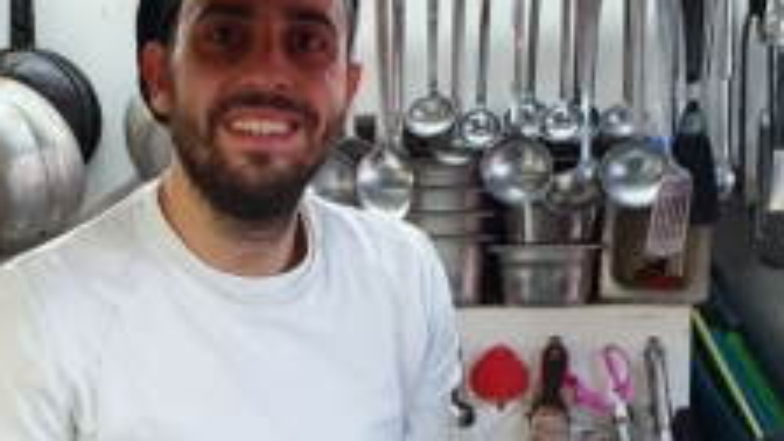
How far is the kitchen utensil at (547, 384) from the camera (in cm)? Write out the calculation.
Edge pixels: (552, 337), (552, 429)
Actual size ≈ 16.4 cm
Apparent size = 429 - 337 = 92 px
Focal length ≈ 1300 px
Depth = focal length * actual size / apparent size = 1300 * 16.4 / 92 = 231.7 cm
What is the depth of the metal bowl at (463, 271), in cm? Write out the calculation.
Edge pixels: (459, 235), (459, 306)
Actual size ≈ 13.1 cm
Apparent size = 306 - 235 = 71 px
Depth = focal length * actual size / apparent size = 1300 * 13.1 / 71 = 239.9 cm
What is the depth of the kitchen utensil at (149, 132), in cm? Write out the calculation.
Edge pixels: (129, 98), (160, 175)
Actual size ≈ 14.6 cm
Apparent size = sqrt((160 - 129)^2 + (175 - 98)^2) = 83 px
Depth = focal length * actual size / apparent size = 1300 * 14.6 / 83 = 228.7 cm
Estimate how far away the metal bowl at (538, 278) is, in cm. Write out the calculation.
Edge pixels: (491, 249), (600, 247)
Actual size ≈ 19.7 cm
Apparent size = sqrt((600 - 491)^2 + (249 - 247)^2) = 109 px
Depth = focal length * actual size / apparent size = 1300 * 19.7 / 109 = 235.0 cm
